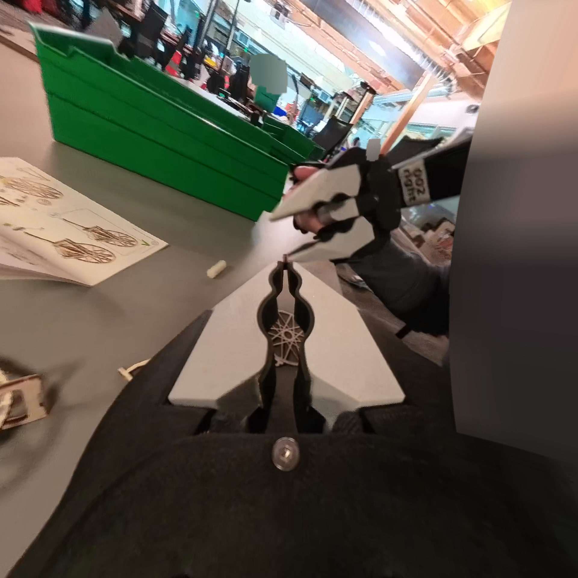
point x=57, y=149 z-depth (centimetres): 28.0
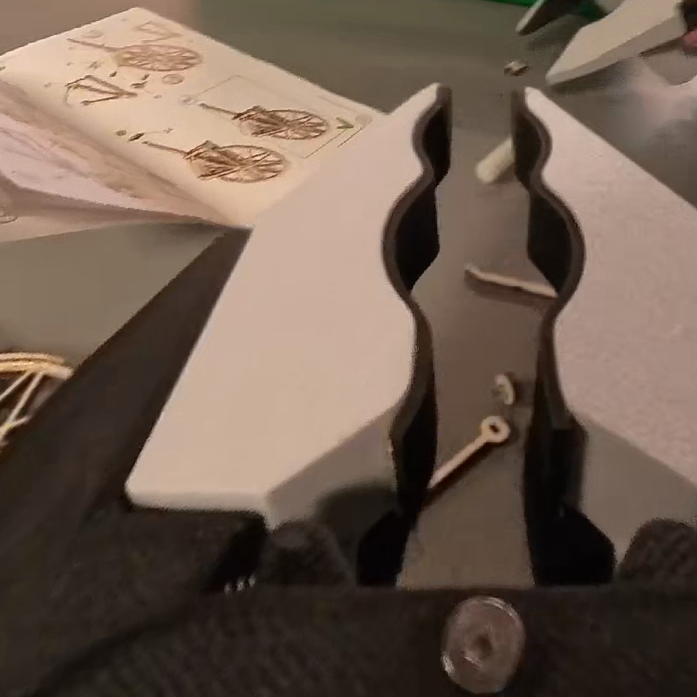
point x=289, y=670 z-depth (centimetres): 5.8
